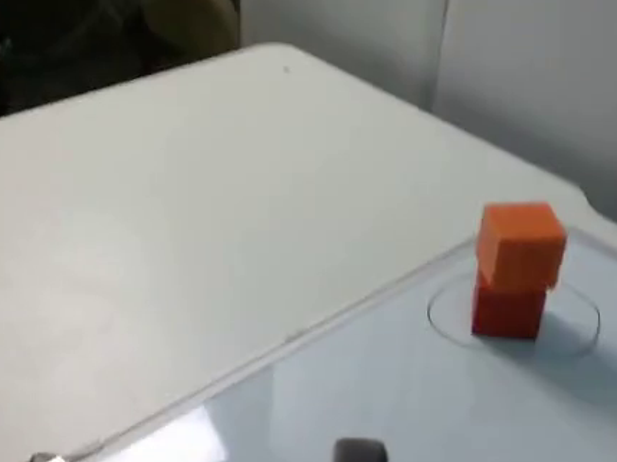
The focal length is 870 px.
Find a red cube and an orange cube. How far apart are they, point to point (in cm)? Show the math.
Red cube: pixel (508, 310), depth ≈ 65.7 cm
Orange cube: pixel (519, 242), depth ≈ 61.6 cm
Gap across the image ≈ 5.0 cm
Depth gap = 65.7 − 61.6 = 4.1 cm
Distance = √(gap across the image² + depth gap²) = √(5.0² + 4.1²) = 6.5 cm
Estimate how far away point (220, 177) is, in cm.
87.6
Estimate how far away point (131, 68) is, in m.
2.456
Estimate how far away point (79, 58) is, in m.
2.979
